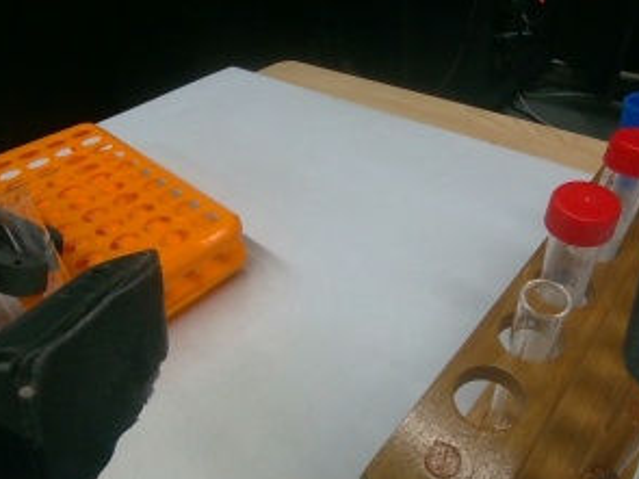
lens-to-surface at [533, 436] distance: 13.5 centimeters
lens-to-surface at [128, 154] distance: 38.4 centimeters
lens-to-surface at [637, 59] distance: 179.0 centimeters
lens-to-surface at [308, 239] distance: 35.2 centimeters
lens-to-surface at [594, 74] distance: 158.1 centimeters
